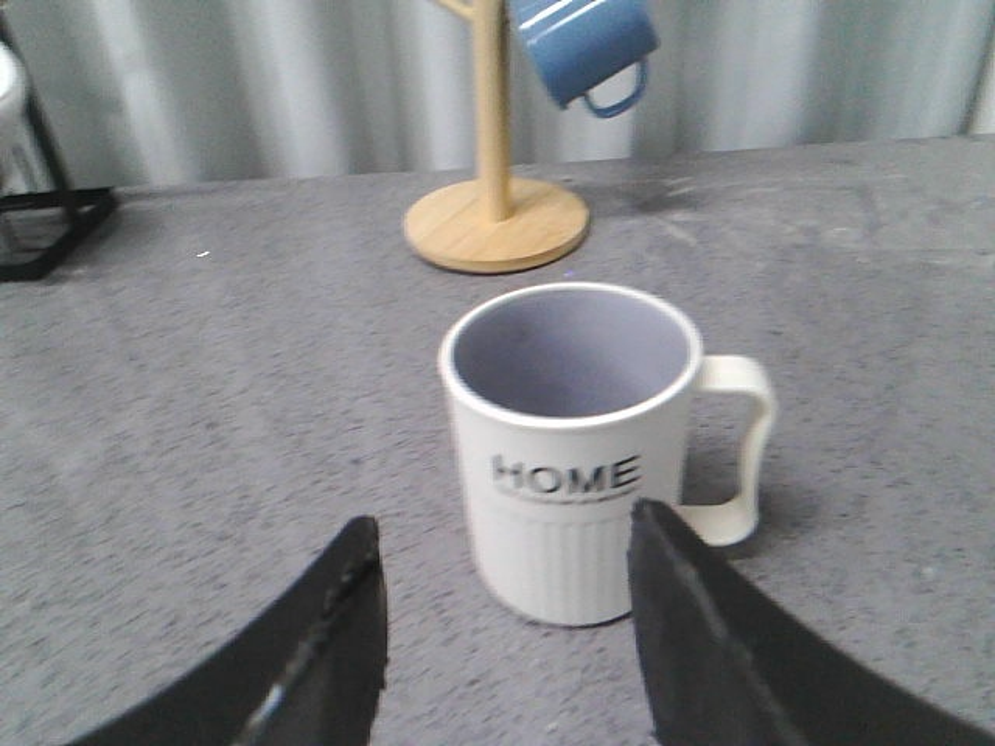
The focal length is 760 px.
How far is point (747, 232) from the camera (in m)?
0.494
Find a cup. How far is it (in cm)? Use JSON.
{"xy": [571, 379], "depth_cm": 28.2}
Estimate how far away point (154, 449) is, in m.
0.363
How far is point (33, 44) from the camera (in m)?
0.596
